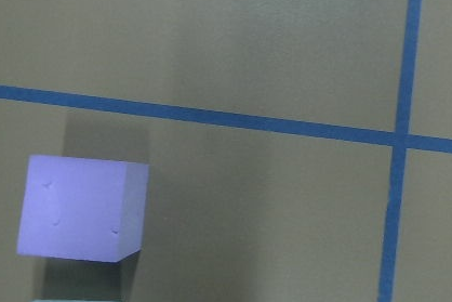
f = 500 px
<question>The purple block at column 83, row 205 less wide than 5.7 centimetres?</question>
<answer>No</answer>
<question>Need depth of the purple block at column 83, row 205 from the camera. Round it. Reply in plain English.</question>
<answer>Approximately 30 centimetres.</answer>
